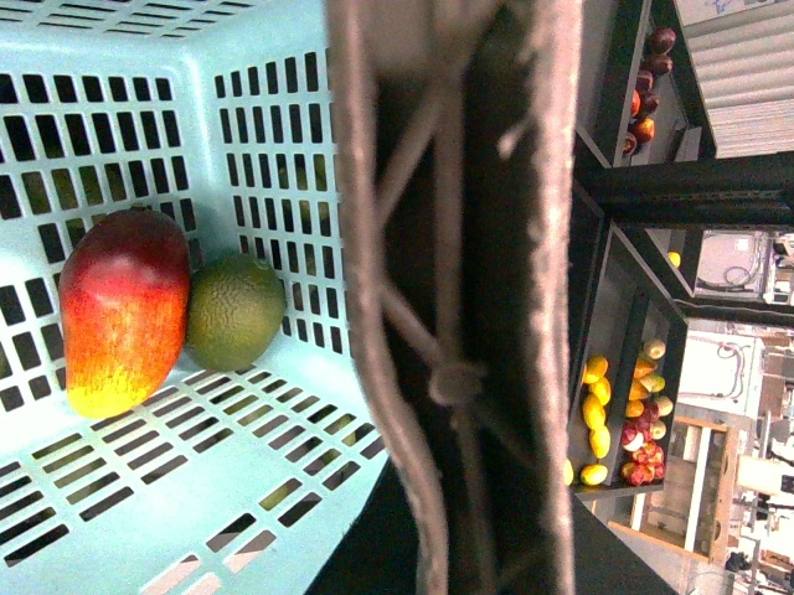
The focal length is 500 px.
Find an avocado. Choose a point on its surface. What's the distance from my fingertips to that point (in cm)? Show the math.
Where the fingertips would meet: at (447, 394), depth ≈ 10.2 cm
Avocado: at (237, 311), depth ≈ 27.9 cm
Forward = object depth - fingertip depth = 27.9 - 10.2 = 17.7 cm
Right of the fingertips ≈ -10.0 cm
Down from the fingertips ≈ -1.4 cm
Straight-line distance = √(forward² + right² + down²) = √(17.7² + (-10.0)² + (-1.4)²) = 20.4 cm
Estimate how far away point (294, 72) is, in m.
0.253
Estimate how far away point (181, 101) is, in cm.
29.2
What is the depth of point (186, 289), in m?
0.266
